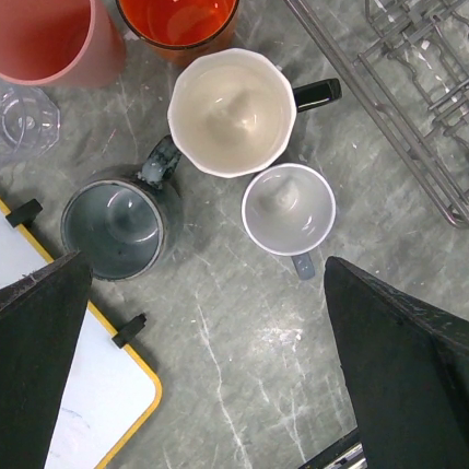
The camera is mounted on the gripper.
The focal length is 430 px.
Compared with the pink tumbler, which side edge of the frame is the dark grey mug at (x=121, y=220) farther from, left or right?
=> left
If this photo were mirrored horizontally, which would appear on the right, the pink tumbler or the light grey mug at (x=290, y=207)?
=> the pink tumbler
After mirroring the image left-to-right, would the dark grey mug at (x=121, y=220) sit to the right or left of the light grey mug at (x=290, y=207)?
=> right
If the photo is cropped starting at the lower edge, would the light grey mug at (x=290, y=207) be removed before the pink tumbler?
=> yes
